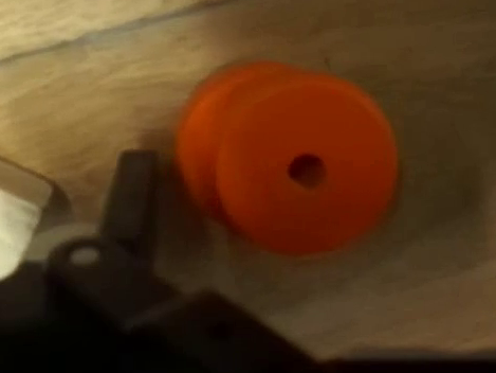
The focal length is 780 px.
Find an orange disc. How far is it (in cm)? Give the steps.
Position in the image: (286, 143)
Endpoints: (178, 134), (395, 185)
Apparent span = √((395 - 178)² + (185 - 134)²) = 223 px
Actual span ≈ 4.5 cm
Distance from the camera = focal length × actual span / apparent span = 780 × 4.5 / 223 = 15.7 cm
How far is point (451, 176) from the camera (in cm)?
17.5
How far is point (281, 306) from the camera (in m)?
0.182
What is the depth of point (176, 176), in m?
0.173
